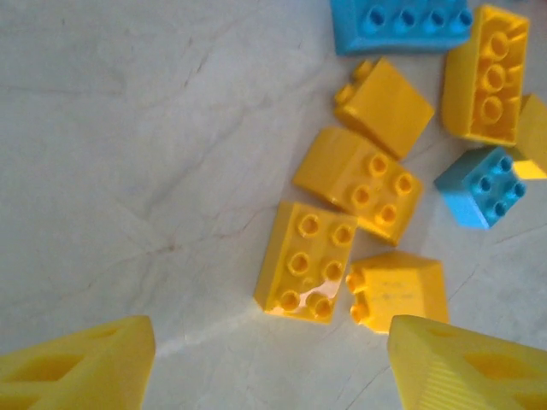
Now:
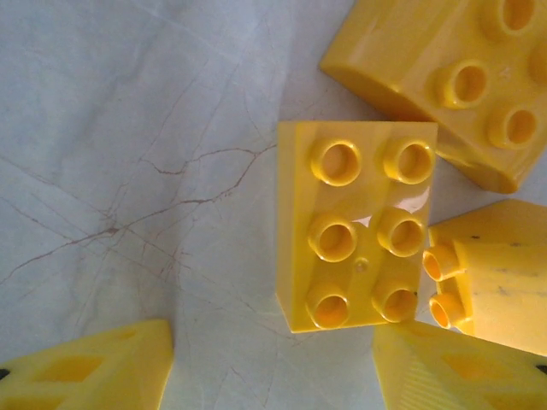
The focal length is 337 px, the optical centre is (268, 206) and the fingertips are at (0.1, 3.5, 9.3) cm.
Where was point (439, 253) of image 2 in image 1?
[355, 276]
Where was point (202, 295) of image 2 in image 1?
[215, 294]
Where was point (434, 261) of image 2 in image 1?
[352, 281]
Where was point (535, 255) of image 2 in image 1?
[400, 274]
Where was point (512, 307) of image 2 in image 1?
[390, 306]
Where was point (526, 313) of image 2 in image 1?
[397, 309]
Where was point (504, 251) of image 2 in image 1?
[386, 273]
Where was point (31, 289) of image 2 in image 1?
[117, 279]
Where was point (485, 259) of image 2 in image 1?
[377, 278]
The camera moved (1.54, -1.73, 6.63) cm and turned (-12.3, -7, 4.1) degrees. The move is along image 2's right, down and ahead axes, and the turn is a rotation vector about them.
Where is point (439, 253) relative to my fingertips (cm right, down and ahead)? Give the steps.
Same point in image 1: (355, 276)
Lens distortion: small
Corrected for the turn = (355, 276) rotated by (12.3, 7, -4.1) degrees = (401, 196)
Shift in y = 196 − 253 = -57 px
Pixels from centre = 196 − 206 = -10 px
Depth = (focal length × move down − pixels from centre × move ahead) ÷ shift = (337 × (-1.73) − (-10) × 6.63) ÷ (-57) = (-583.01 − (-66.3)) ÷ (-57) = -516.71 ÷ (-57) = 9.1 cm
Right of the camera = (x − centre x) × depth ÷ focal length = (439 − 268) × 9.1 ÷ 337 = 4.6 cm
Down from the camera = (y − centre y) × depth ÷ focal length = (253 − 206) × 9.1 ÷ 337 = 1.3 cm
From the fingertips = (right, down, depth) − fingertips = (4.6, 1.3, 9.1) − (0.1, 3.5, 9.3) = (4.5, -2.2, -0.2) cm
Is that point where the fingertips would close? no
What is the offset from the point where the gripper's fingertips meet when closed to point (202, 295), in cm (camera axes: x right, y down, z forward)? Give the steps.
Same point in image 1: (215, 294)
Lens distortion: small
Corrected for the turn = (215, 294) rotated by (12.3, 7, -4.1) degrees = (261, 221)
Shift in y = 221 − 295 = -74 px
Pixels from centre = 221 − 206 = 15 px
Depth = (focal length × move down − pixels from centre × move ahead) ÷ shift = (337 × (-1.73) − 15 × 6.63) ÷ (-74) = (-583.01 − 99.45) ÷ (-74) = -682.46 ÷ (-74) = 9.2 cm
Right of the camera = (x − centre x) × depth ÷ focal length = (202 − 268) × 9.2 ÷ 337 = -1.8 cm
Down from the camera = (y − centre y) × depth ÷ focal length = (295 − 206) × 9.2 ÷ 337 = 2.4 cm
From the fingertips = (right, down, depth) − fingertips = (-1.8, 2.4, 9.2) − (0.1, 3.5, 9.3) = (-1.9, -1.1, -0.1) cm
Is that point where the fingertips would close? yes
